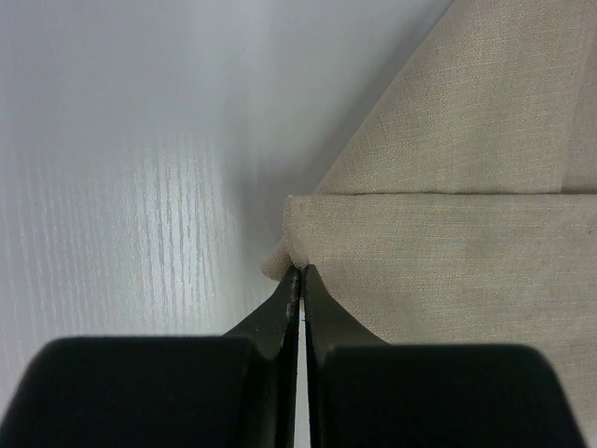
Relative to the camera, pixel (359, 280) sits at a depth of 16.2 centimeters.
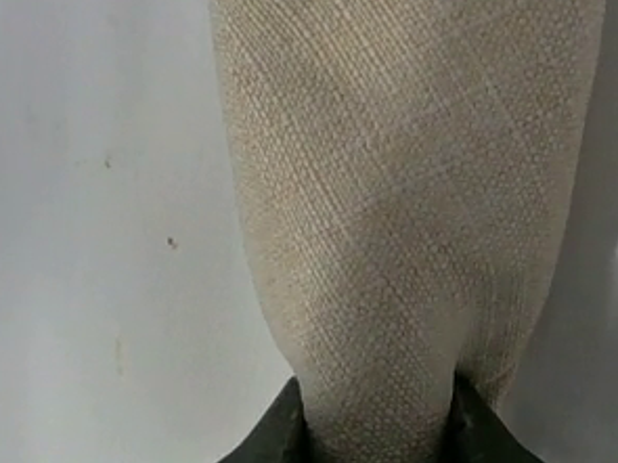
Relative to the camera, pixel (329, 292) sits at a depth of 11.3 centimeters.
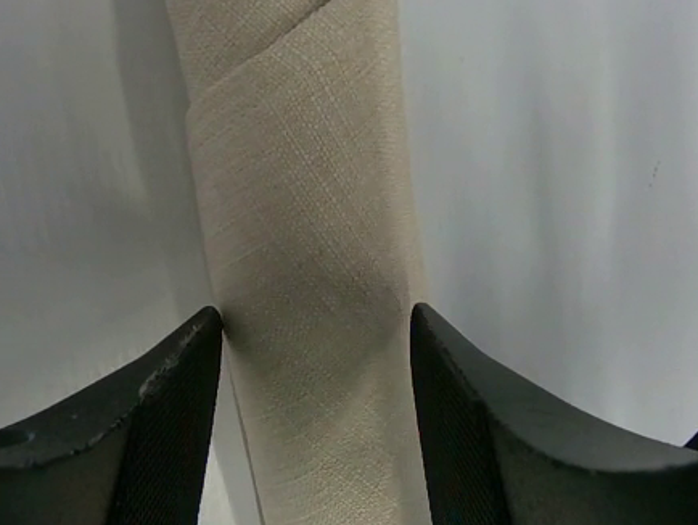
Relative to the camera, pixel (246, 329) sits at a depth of 14.9 centimeters.
